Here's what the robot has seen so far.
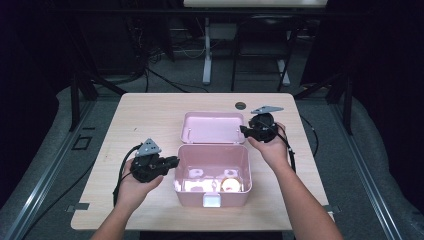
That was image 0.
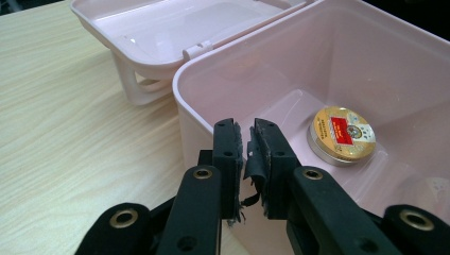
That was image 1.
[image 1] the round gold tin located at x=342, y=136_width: 7cm
